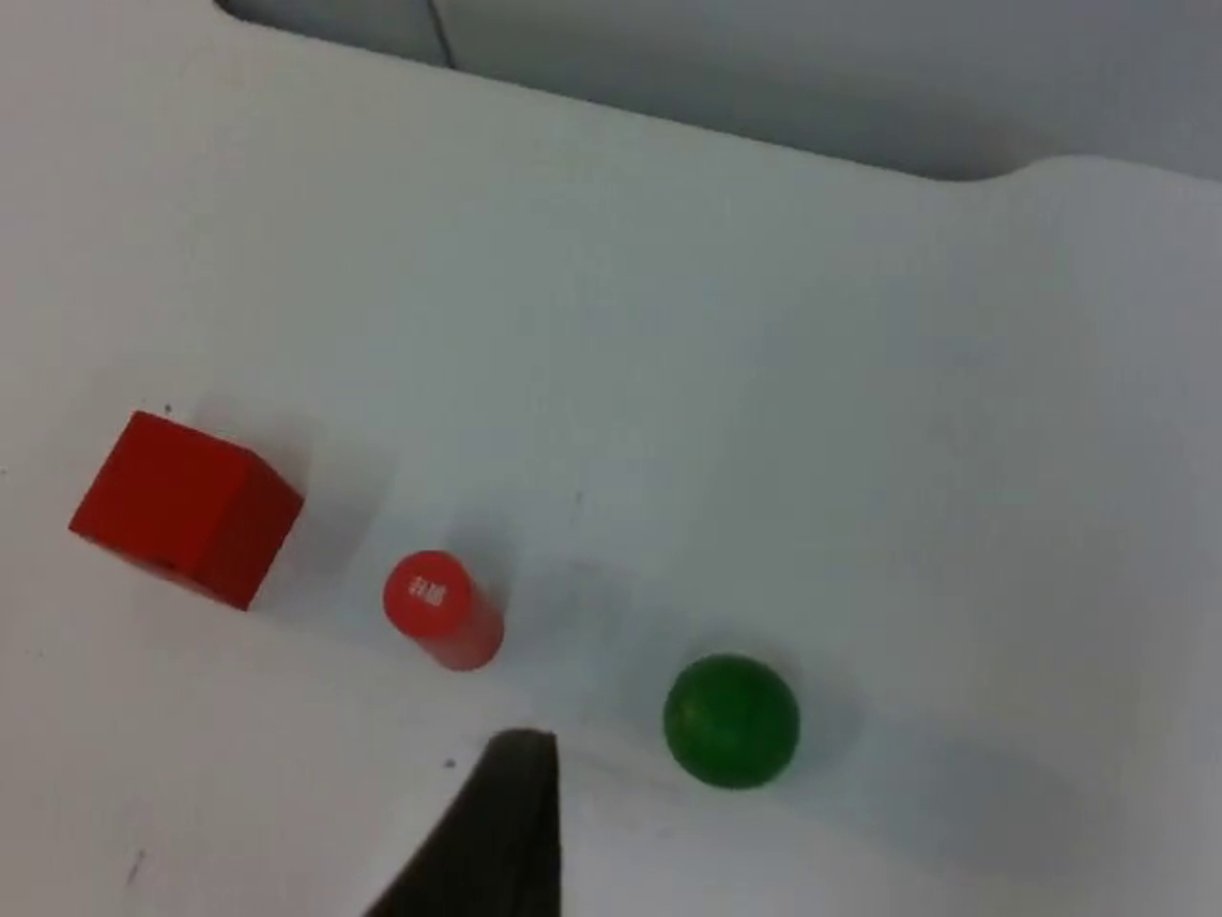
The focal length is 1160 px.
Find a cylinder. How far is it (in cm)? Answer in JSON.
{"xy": [442, 608], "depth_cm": 36.0}
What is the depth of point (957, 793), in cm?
38.4
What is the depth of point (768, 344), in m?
0.448
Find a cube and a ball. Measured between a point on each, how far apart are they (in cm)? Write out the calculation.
Cube: pixel (184, 509), depth: about 38.8 cm
Ball: pixel (730, 719), depth: about 36.1 cm
Gap across the image: about 19.0 cm
Depth gap = 38.8 - 36.1 = 2.7 cm
Total distance = sqrt(gap across the image^2 + depth gap^2) = sqrt(19.0^2 + 2.7^2) = 19.2 cm
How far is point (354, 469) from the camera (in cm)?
44.4
